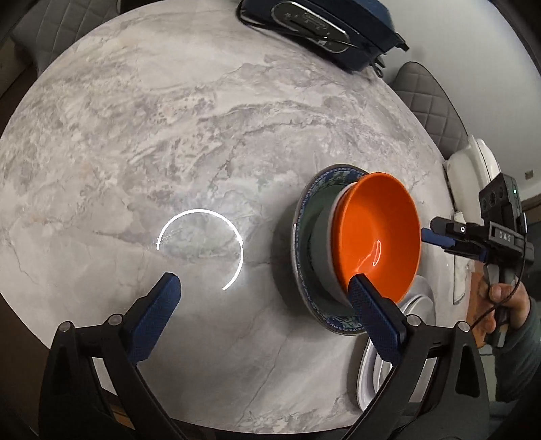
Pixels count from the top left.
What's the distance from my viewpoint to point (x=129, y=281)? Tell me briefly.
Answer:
Approximately 13.2 centimetres.
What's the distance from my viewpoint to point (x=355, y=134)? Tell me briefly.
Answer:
Approximately 28.4 centimetres.
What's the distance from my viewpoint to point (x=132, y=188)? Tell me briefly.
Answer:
Approximately 14.8 centimetres.
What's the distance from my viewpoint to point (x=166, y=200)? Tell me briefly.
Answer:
Approximately 15.8 centimetres.
